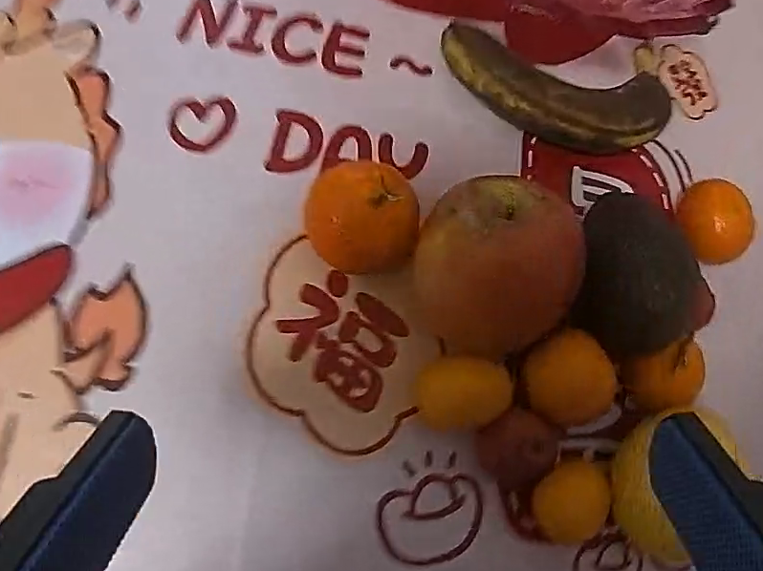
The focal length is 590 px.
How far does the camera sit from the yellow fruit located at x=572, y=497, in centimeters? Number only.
20.8
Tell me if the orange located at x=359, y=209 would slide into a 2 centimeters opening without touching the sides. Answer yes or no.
no
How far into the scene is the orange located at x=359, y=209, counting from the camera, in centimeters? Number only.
21.5
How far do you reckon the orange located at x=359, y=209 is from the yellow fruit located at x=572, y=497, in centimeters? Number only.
13.9
